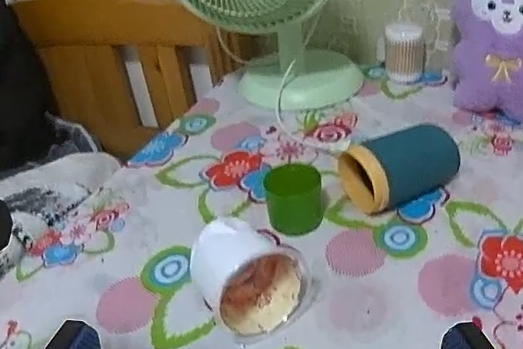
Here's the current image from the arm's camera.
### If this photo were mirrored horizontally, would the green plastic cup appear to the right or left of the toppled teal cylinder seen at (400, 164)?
right

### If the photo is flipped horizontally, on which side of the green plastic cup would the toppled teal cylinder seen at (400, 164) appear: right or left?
left

